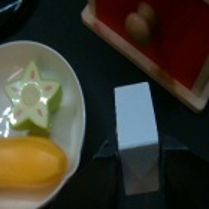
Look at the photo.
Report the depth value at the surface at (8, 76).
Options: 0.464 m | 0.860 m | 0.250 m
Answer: 0.250 m
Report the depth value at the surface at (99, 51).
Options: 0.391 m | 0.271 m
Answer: 0.271 m
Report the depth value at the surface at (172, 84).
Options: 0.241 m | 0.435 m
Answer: 0.241 m
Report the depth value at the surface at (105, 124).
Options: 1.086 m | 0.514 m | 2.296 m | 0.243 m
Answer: 0.243 m
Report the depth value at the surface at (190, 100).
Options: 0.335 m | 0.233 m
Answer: 0.233 m
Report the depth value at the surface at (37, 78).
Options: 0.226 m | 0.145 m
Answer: 0.226 m
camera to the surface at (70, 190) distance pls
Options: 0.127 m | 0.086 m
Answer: 0.086 m
